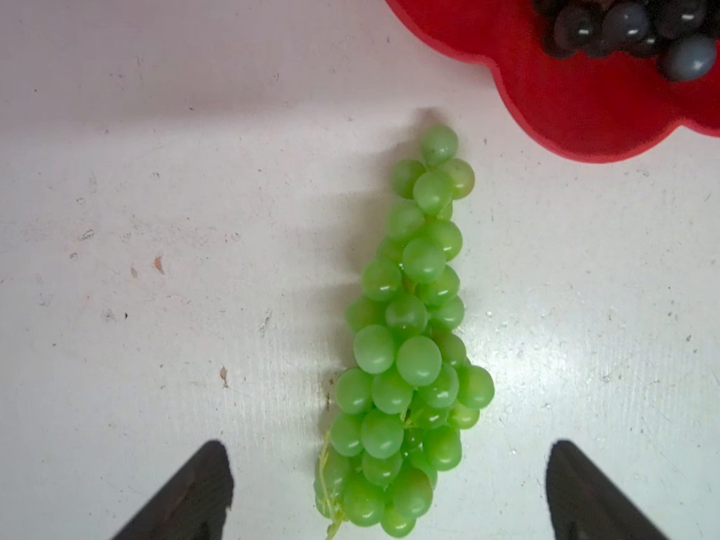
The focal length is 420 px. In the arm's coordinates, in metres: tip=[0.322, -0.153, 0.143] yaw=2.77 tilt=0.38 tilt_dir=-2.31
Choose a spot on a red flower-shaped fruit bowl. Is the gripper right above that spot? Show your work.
Red flower-shaped fruit bowl: pixel (599, 111)
Where the gripper would land: (356, 333)
Offset right in the image ≈ 0.110 m
Offset up in the image ≈ 0.089 m
Image right, in the arm's axes = (cos(yaw), sin(yaw)) = (cos(2.77), sin(2.77)) = (-0.932, 0.363)
Image up, in the arm's axes = (-sin(yaw), cos(yaw)) = (-0.363, -0.932)
Move = offset right * image right + offset up * image up = 0.110 * (-0.932, 0.363) + 0.089 * (-0.363, -0.932) = (-0.135, -0.043) m
Target = tip + move = (0.322, -0.153) + (-0.135, -0.043) = (0.187, -0.196) m
Length of the move = sqrt((-0.135)^2 + (-0.043)^2) = 0.142 m
Lined up (within 0.02 m)? 0.142 >= 0.02, so no
